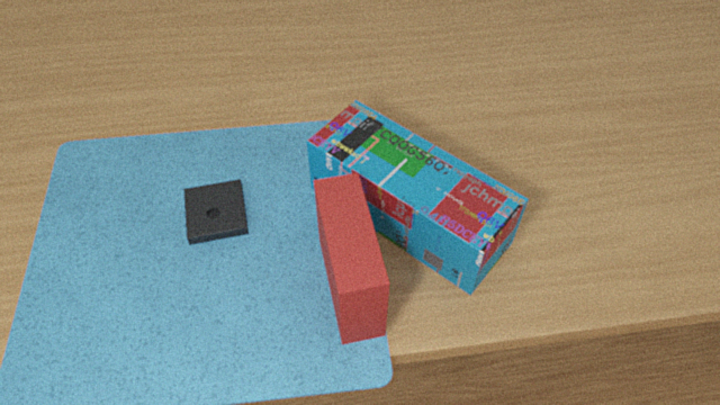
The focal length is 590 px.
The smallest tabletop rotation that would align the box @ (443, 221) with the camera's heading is 50 deg.
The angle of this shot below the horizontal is 53 deg.
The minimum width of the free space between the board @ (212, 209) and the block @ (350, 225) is 8 cm.
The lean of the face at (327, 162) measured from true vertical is 1 deg.
